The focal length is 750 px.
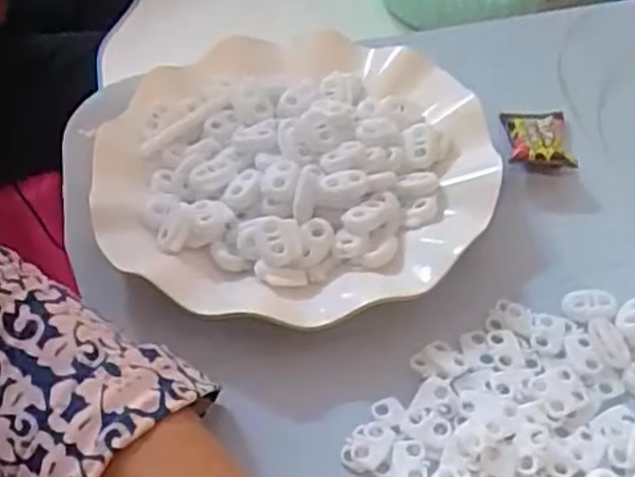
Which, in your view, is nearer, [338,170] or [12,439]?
[12,439]

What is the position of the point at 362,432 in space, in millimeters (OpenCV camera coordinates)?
(17, 73, 282)

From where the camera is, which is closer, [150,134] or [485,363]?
[485,363]

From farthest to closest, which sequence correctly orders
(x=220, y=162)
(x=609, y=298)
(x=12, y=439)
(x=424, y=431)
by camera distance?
1. (x=220, y=162)
2. (x=609, y=298)
3. (x=424, y=431)
4. (x=12, y=439)

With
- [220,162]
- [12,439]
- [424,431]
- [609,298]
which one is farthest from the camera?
[220,162]

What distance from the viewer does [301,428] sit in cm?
28.9

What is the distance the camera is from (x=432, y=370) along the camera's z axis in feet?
0.98

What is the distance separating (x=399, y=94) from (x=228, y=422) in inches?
7.43

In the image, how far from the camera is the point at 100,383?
0.794ft

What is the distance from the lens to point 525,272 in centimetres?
32.9

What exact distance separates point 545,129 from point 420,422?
0.567ft

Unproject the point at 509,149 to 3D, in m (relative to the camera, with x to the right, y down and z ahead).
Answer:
(0.092, -0.043, 0.369)

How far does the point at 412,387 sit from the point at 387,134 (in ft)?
0.42

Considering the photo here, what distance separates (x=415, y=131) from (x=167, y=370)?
17.2 centimetres

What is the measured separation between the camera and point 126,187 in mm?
351

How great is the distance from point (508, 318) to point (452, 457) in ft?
0.23

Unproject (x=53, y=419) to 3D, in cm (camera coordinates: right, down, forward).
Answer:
(-8.4, 5.7, 23.4)

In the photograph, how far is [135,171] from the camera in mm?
358

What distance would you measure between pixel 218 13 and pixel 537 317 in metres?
0.59

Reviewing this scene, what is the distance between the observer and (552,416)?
11.10 inches

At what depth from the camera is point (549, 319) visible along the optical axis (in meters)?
0.31

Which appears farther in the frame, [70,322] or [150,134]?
[150,134]

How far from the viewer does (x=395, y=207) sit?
0.34 meters
